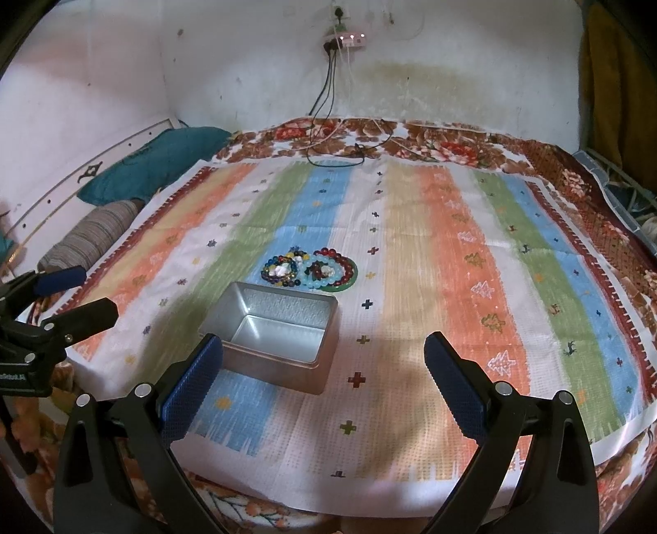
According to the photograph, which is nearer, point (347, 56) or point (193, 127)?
point (347, 56)

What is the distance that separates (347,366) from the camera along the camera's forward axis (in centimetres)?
28.0

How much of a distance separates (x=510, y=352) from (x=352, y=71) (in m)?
1.075

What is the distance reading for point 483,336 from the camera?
0.941 feet

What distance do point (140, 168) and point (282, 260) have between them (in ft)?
2.478

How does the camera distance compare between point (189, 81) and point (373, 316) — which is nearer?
point (373, 316)

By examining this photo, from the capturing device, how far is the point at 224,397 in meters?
0.250

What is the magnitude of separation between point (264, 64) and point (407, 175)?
0.845 m

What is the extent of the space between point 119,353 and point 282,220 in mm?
420

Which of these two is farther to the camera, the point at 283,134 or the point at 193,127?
the point at 193,127

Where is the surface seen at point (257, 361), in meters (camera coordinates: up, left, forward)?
(-0.096, 0.072, 0.238)

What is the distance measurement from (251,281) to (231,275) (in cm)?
4.2

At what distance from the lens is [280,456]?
0.192 metres

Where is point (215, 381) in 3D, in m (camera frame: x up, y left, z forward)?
(-0.141, 0.139, 0.267)

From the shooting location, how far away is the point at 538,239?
430mm

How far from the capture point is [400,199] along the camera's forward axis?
55.7 cm

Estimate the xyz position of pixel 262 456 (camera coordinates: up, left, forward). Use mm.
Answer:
(-186, 64, 191)

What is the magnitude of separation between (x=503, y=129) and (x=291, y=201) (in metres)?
0.985

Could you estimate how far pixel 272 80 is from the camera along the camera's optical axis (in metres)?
0.889

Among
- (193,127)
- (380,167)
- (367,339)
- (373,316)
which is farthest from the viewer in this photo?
(193,127)

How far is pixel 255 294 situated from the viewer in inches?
12.36

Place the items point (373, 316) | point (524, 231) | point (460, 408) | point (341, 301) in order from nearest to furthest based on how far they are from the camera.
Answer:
point (460, 408) < point (373, 316) < point (341, 301) < point (524, 231)

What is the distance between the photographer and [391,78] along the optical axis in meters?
0.796
